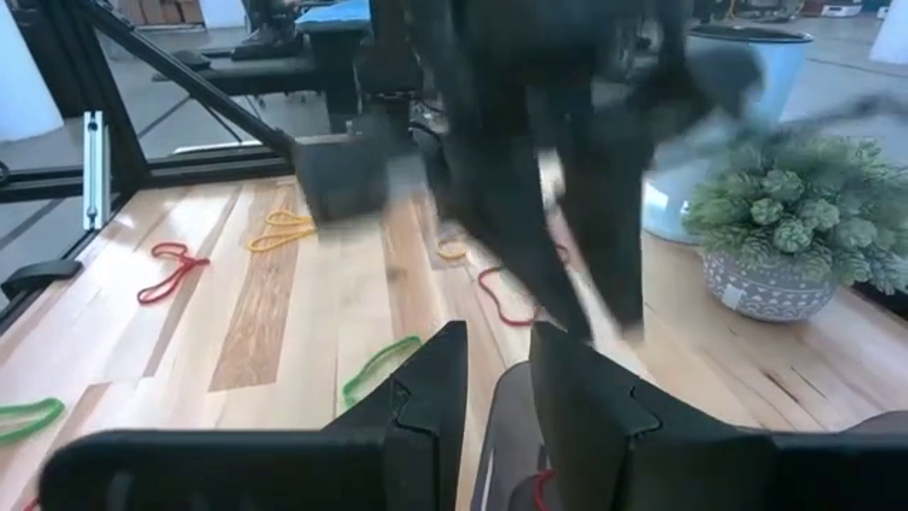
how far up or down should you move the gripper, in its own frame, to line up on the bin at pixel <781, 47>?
0.085 m up
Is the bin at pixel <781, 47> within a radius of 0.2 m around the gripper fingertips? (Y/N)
N
